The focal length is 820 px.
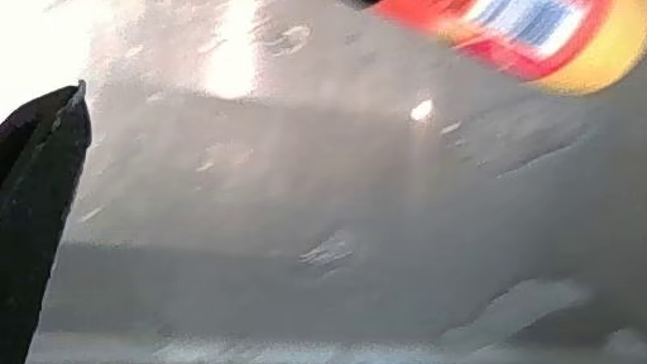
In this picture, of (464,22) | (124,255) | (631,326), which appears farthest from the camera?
(631,326)

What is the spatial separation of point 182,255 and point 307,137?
0.223 feet

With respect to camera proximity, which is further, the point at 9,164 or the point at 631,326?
the point at 631,326

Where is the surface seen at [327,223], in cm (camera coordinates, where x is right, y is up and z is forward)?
(0.2, -1.7, 34.4)

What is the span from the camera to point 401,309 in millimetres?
367

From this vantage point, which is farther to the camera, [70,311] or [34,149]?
[70,311]

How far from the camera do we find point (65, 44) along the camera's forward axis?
28.8 centimetres

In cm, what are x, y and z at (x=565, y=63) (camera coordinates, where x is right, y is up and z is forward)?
(8.0, 3.9, 27.3)

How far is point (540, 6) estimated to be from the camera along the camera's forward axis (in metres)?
0.255

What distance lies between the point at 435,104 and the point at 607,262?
0.411ft

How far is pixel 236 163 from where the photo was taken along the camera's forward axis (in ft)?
1.059

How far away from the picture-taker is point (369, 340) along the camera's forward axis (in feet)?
1.201

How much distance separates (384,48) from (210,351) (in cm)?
14.2

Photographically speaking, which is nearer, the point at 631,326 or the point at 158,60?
the point at 158,60

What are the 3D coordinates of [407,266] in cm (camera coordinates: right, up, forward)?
(3.7, -3.7, 36.2)

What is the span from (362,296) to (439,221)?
0.046 metres

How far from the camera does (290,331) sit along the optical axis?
1.156 ft

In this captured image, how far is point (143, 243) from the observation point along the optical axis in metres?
0.319

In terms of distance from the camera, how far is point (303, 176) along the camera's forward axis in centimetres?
33.4

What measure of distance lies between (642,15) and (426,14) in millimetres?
77

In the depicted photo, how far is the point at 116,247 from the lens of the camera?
0.316 metres

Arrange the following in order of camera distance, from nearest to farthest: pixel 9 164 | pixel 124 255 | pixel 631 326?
pixel 9 164, pixel 124 255, pixel 631 326

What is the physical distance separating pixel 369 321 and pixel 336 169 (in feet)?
0.236
